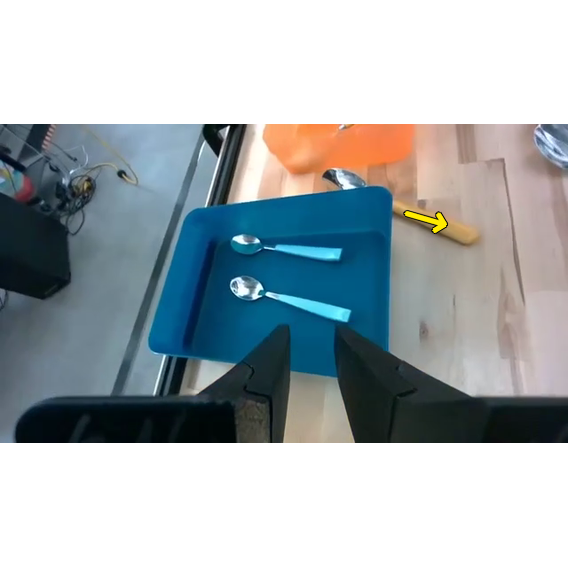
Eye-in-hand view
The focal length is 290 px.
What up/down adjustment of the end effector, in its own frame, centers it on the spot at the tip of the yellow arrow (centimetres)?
up by 1.4 centimetres
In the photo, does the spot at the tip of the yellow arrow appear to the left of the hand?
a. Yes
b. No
b
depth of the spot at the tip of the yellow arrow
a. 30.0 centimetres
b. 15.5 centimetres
a
